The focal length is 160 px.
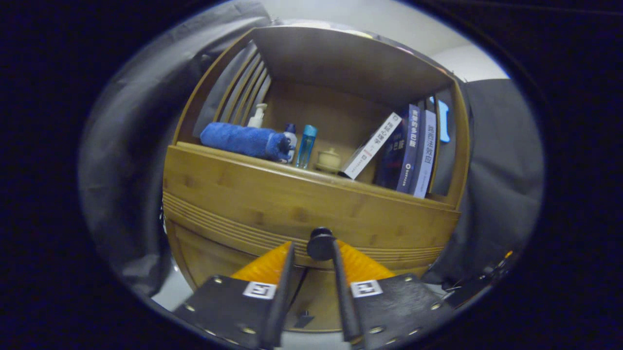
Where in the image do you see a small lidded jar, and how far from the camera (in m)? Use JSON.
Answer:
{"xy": [329, 159], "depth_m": 0.469}

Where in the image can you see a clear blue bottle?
(306, 145)

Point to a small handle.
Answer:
[304,318]

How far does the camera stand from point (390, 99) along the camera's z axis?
0.484 meters

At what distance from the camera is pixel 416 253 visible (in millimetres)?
218

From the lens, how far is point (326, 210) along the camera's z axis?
18.0cm

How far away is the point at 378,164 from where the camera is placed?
1.756ft

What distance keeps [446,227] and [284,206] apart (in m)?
0.309

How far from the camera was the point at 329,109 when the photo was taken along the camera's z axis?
0.538 m

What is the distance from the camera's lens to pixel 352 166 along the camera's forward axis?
0.404 metres

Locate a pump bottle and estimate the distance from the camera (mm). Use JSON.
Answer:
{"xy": [256, 116], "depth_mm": 434}

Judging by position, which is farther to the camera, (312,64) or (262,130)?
(312,64)

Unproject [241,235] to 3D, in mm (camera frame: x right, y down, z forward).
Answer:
(-91, 76, 173)

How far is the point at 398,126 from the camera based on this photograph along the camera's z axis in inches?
16.12

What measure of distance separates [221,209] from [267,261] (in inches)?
4.20

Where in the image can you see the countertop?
(214, 148)

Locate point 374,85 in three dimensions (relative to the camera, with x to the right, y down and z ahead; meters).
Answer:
(0.206, -0.379, 0.423)

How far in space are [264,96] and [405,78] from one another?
1.573ft

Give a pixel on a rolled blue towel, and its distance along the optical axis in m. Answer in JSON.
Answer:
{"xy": [241, 139], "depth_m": 0.246}

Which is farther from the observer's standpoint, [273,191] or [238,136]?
[238,136]

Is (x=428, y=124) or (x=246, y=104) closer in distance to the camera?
(x=428, y=124)

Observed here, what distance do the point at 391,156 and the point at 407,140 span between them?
9.4 cm

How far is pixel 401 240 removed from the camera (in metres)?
0.215
